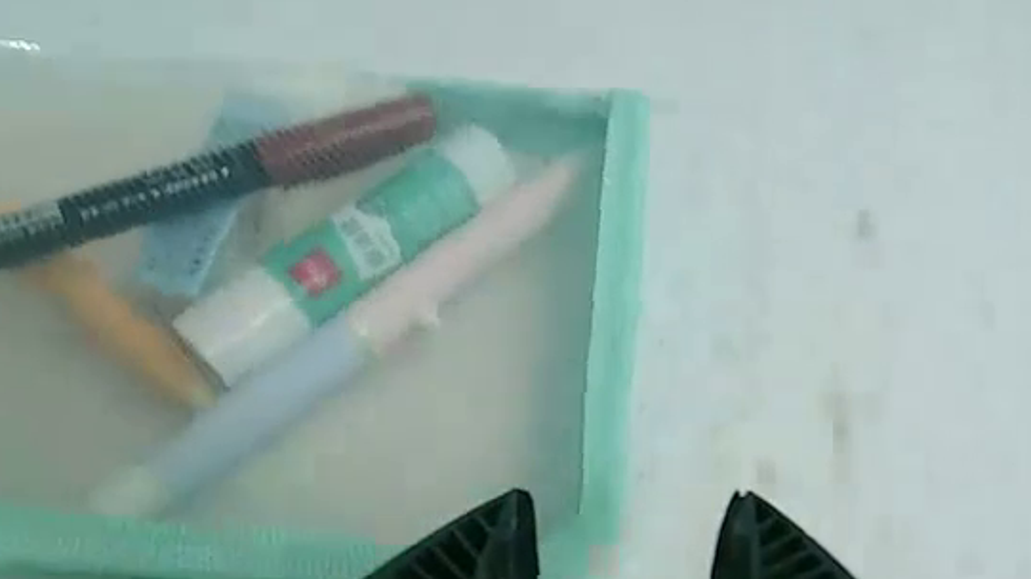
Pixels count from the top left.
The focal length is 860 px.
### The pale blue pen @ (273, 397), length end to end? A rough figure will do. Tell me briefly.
About 14 cm, I think.

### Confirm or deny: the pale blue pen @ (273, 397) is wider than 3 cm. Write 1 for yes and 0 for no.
0

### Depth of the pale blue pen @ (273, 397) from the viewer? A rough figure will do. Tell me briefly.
21 cm, roughly.

